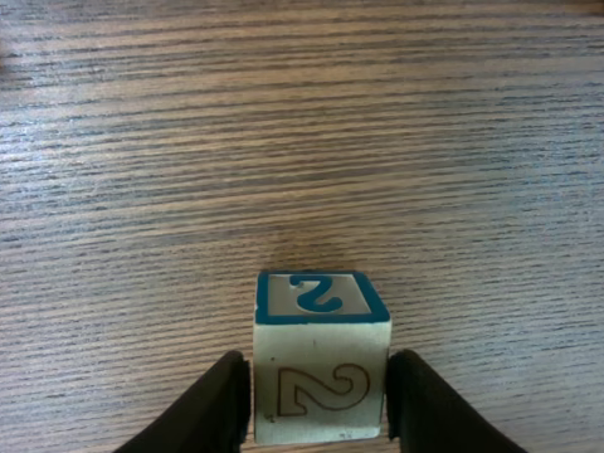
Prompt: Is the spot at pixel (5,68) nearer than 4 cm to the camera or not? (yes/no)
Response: no

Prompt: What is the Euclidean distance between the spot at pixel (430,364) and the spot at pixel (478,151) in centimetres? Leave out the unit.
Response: 6.6

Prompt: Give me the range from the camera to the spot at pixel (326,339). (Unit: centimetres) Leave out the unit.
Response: 8.5

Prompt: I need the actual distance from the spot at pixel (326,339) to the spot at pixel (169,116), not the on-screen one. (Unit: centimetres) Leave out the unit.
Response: 6.5

